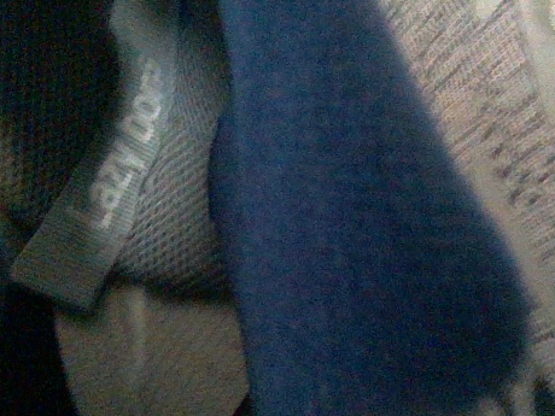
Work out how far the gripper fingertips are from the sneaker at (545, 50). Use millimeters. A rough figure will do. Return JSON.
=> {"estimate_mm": 70}
